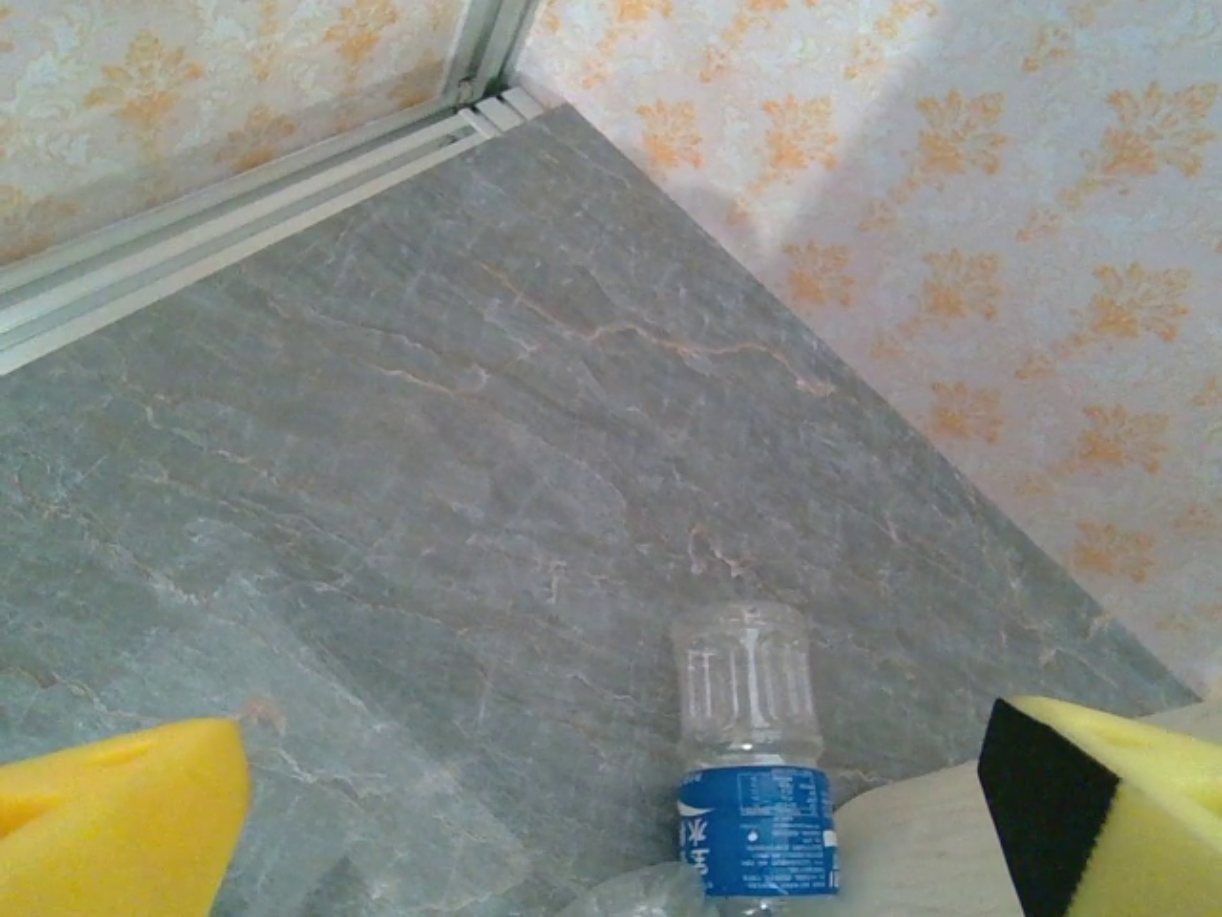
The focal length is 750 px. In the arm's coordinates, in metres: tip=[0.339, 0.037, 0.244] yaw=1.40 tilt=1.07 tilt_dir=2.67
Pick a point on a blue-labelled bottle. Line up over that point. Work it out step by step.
Blue-labelled bottle: pixel (755, 767)
Going straight down, the gripper lands at: (315, 852)
Gap right in the image ≈ 0.156 m
Gap up in the image ≈ 0.032 m
Image right, in the arm's axes = (cos(yaw), sin(yaw)) = (cos(1.40), sin(1.40)) = (0.170, 0.985)
Image up, in the arm's axes = (-sin(yaw), cos(yaw)) = (-0.985, 0.170)
Move = gap right × image right + gap up × image up = 0.156 × (0.170, 0.985) + 0.032 × (-0.985, 0.170) = (-0.005, 0.159) m
New position = tip + move = (0.339, 0.037) + (-0.005, 0.159) = (0.334, 0.196) m
Length of the move = √((-0.005)² + 0.159²) = 0.159 m
Already lined up (within 0.02 m)? 0.159 ≥ 0.02, so no
